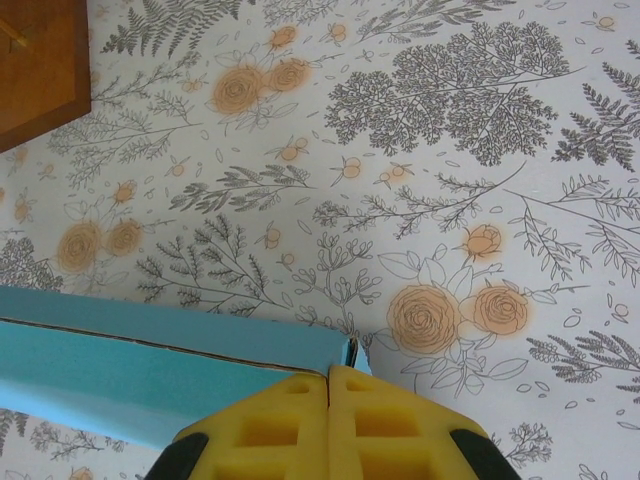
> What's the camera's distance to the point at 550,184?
Looks like 22.2 cm.
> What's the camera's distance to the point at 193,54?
Looks like 33.0 cm.
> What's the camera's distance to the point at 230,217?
Looks like 27.2 cm.
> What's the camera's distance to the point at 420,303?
Looks like 22.1 cm.
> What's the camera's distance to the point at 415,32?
Looks like 27.7 cm.
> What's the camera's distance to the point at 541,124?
Looks like 23.3 cm.
